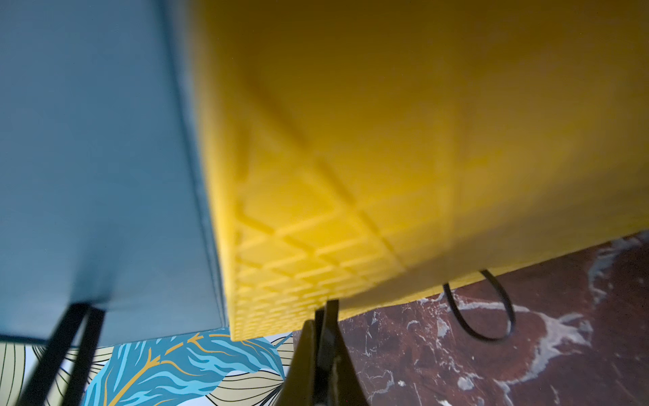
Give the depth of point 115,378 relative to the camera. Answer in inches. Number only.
19.6
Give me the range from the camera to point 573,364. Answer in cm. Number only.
10.7
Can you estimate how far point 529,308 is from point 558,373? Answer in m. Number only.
0.027
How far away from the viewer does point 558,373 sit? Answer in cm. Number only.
11.1
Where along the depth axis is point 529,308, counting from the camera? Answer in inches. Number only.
4.8
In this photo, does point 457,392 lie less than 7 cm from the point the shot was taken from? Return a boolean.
False
